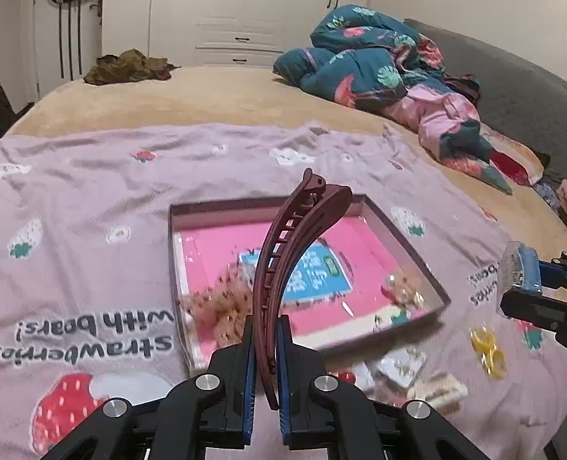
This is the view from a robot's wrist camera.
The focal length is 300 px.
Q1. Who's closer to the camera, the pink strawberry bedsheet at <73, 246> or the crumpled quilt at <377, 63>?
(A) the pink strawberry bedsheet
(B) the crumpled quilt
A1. A

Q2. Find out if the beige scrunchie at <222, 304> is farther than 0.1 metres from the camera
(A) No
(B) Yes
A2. B

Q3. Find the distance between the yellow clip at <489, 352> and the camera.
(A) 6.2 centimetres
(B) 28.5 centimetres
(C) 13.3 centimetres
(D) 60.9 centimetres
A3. B

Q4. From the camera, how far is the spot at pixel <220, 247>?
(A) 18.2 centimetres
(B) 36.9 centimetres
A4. B

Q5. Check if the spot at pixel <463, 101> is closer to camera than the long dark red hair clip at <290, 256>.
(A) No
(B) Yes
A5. A

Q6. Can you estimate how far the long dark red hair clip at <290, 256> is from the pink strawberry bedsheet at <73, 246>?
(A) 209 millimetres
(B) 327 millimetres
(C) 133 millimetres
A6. B

